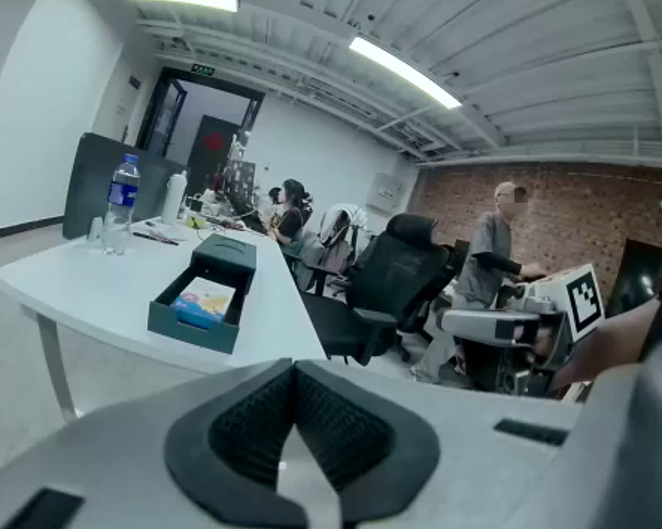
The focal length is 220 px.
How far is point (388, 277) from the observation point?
1.305 meters

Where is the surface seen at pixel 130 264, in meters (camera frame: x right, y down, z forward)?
(-0.436, 0.005, 0.376)

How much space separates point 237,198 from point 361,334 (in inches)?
45.04

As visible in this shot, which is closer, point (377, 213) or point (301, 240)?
point (301, 240)

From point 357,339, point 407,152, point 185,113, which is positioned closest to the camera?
point 357,339

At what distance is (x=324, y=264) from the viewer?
6.313 ft

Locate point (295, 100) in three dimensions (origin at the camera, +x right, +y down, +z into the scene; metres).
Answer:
(-0.522, -2.826, 3.283)

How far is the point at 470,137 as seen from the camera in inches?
116.01

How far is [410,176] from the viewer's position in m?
4.242

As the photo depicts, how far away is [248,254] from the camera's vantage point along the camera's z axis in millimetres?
574

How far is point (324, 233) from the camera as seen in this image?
191.8 cm

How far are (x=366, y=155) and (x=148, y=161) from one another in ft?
13.050

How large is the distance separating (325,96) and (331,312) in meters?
3.447

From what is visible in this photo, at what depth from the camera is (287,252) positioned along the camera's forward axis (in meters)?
1.766

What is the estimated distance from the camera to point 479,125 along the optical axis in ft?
7.617

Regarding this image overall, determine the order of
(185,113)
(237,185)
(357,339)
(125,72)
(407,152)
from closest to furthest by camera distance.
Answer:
1. (357,339)
2. (237,185)
3. (125,72)
4. (185,113)
5. (407,152)

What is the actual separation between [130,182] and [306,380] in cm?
53.6

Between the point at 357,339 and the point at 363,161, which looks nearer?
the point at 357,339

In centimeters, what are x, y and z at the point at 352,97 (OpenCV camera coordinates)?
(40.1, -251.0, 292.8)

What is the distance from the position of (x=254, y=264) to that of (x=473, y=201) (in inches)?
139.59

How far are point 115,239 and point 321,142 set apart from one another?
12.790ft

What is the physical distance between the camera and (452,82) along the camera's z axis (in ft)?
6.397

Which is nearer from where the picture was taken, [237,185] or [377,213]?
[237,185]
